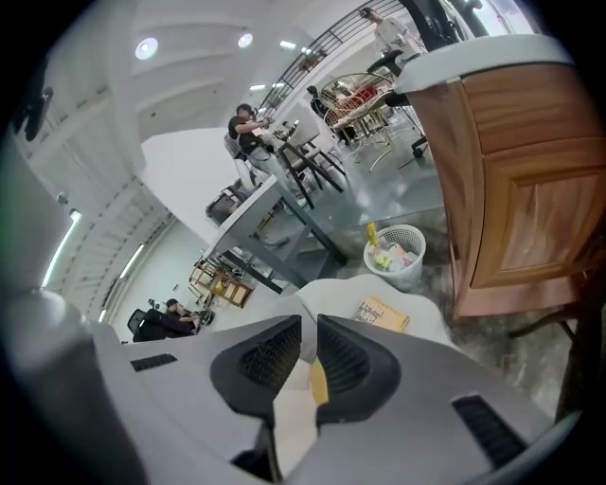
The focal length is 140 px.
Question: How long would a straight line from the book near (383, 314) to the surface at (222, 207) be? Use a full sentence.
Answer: Measured in 3D, the distance from the book near (383, 314) to the surface at (222, 207) is 304.1 centimetres.

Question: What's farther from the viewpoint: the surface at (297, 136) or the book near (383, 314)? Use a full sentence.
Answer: When the surface at (297, 136) and the book near (383, 314) are compared by camera distance, the farther is the surface at (297, 136).

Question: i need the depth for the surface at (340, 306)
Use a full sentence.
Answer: The distance from the camera to the surface at (340, 306) is 57.0 centimetres.

